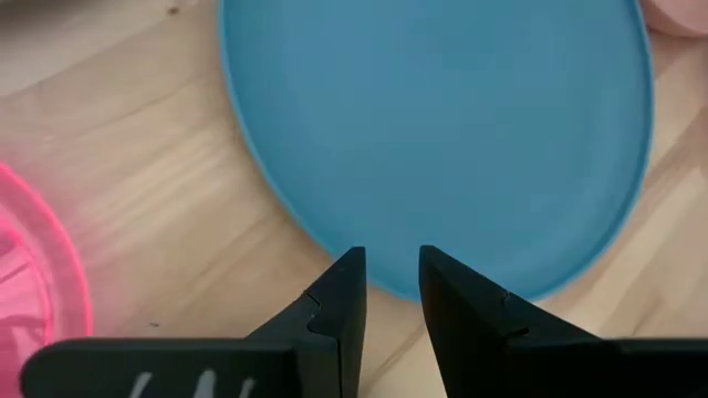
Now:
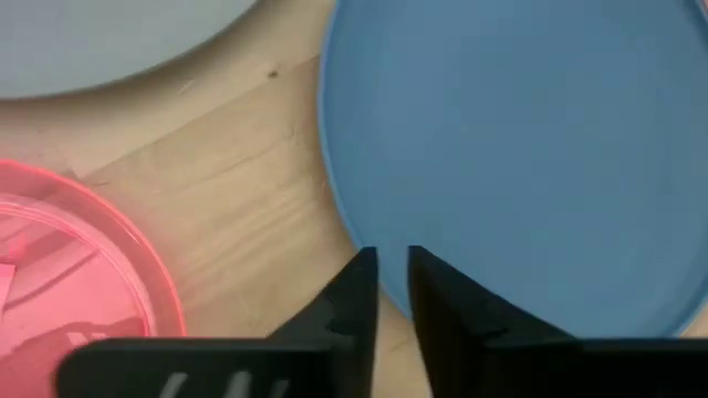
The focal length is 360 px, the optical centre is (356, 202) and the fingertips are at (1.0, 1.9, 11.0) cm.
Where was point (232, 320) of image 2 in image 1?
[148, 272]
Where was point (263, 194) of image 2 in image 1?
[172, 139]
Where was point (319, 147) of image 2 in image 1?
[226, 93]
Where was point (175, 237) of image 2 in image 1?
[74, 186]
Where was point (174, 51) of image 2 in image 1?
out of view
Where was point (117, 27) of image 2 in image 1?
out of view
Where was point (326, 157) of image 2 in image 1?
[236, 107]
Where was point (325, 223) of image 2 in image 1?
[242, 169]
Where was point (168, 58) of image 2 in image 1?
out of view
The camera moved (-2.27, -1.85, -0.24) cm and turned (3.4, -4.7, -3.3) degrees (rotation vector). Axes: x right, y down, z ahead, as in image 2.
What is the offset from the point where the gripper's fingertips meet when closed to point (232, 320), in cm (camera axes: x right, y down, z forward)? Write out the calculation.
In image 1: (148, 272)
Lens distortion: small
Without the rotation = (148, 272) rotated by (-3.4, 4.7, 3.3) degrees = (179, 280)
Shift in x = 179 − 232 = -53 px
Pixels from centre = 179 − 356 = -177 px
Depth = (focal length × move right − pixels from centre × move ahead) ÷ shift = (360 × (-2.27) − (-177) × (-0.24)) ÷ (-53) = (-817.2 − 42.48) ÷ (-53) = -859.68 ÷ (-53) = 16.2 cm
Right of the camera = (x − centre x) × depth ÷ focal length = (232 − 356) × 16.2 ÷ 360 = -5.6 cm
Down from the camera = (y − centre y) × depth ÷ focal length = (320 − 202) × 16.2 ÷ 360 = 5.3 cm
From the fingertips = (right, down, depth) − fingertips = (-5.6, 5.3, 16.2) − (1.0, 1.9, 11.0) = (-6.6, 3.4, 5.2) cm
Between the fingers? no
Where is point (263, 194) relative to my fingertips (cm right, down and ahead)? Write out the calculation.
In image 1: (172, 139)
Lens distortion: small
Without the rotation = (172, 139) rotated by (-3.4, 4.7, 3.3) degrees = (212, 154)
Shift in x = 212 − 263 = -51 px
Pixels from centre = 212 − 356 = -144 px
Depth = (focal length × move right − pixels from centre × move ahead) ÷ shift = (360 × (-2.27) − (-144) × (-0.24)) ÷ (-51) = (-817.2 − 34.56) ÷ (-51) = -851.76 ÷ (-51) = 16.7 cm
Right of the camera = (x − centre x) × depth ÷ focal length = (263 − 356) × 16.7 ÷ 360 = -4.3 cm
Down from the camera = (y − centre y) × depth ÷ focal length = (194 − 202) × 16.7 ÷ 360 = -0.4 cm
From the fingertips = (right, down, depth) − fingertips = (-4.3, -0.4, 16.7) − (1.0, 1.9, 11.0) = (-5.3, -2.3, 5.7) cm
Between the fingers? no
